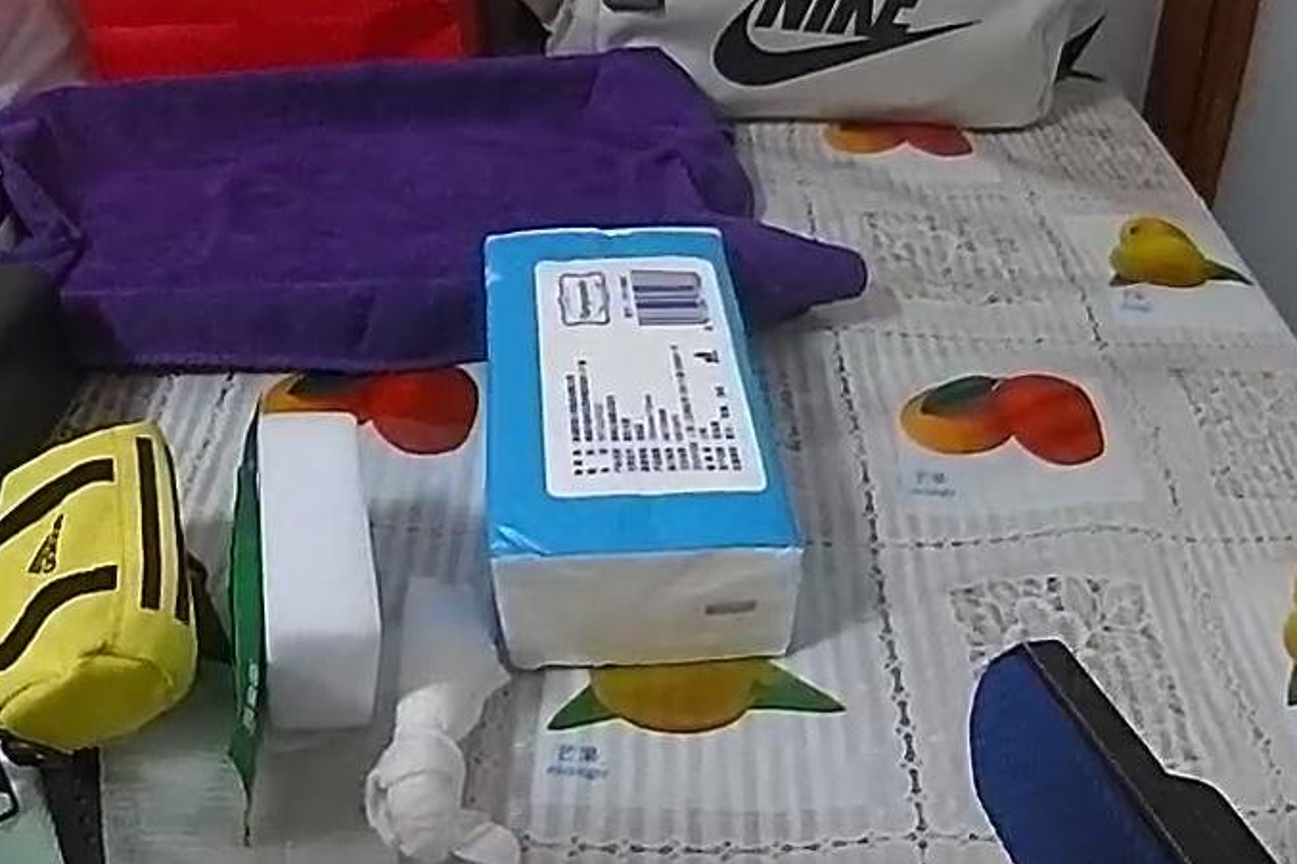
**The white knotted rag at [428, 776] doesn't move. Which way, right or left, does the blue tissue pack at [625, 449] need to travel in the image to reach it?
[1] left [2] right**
1

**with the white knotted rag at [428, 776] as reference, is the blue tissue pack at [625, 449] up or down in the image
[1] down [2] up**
2

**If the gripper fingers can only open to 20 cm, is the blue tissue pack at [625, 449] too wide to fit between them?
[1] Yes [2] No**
2

